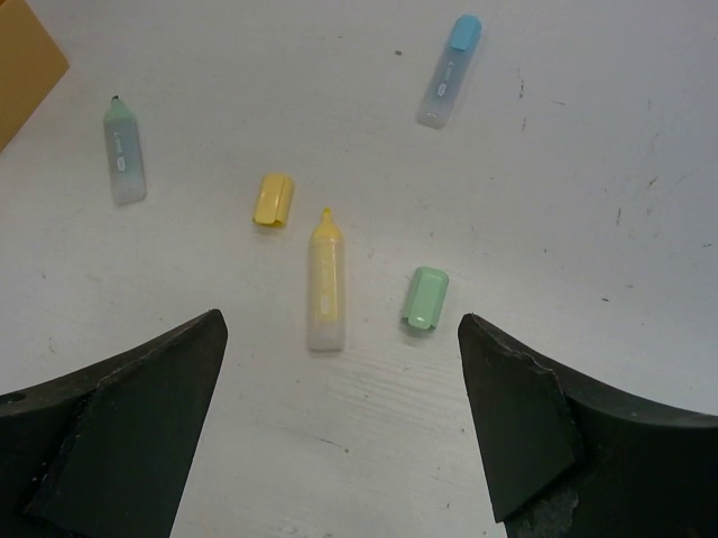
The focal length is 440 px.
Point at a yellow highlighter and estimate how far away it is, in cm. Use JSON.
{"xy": [325, 335], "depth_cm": 29.2}
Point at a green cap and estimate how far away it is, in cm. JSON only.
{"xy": [430, 283], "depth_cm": 29.4}
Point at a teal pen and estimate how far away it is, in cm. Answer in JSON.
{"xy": [120, 123], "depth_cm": 34.8}
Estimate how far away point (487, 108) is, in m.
0.362
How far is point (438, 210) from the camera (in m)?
0.328
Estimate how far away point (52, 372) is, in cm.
28.8
